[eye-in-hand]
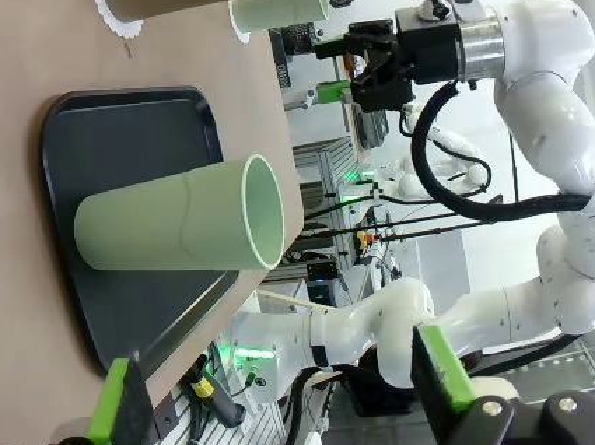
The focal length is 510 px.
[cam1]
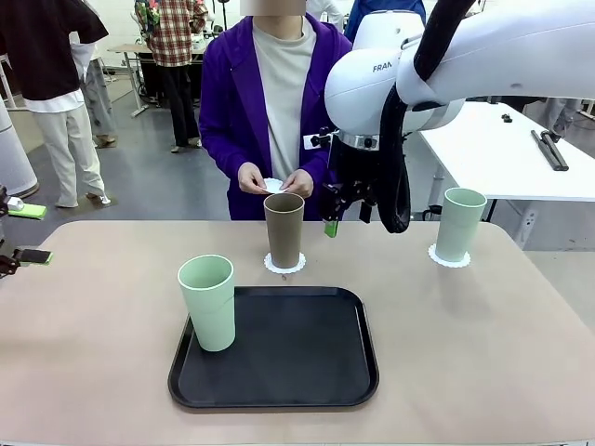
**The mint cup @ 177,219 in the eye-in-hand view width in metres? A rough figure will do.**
Around 0.07 m

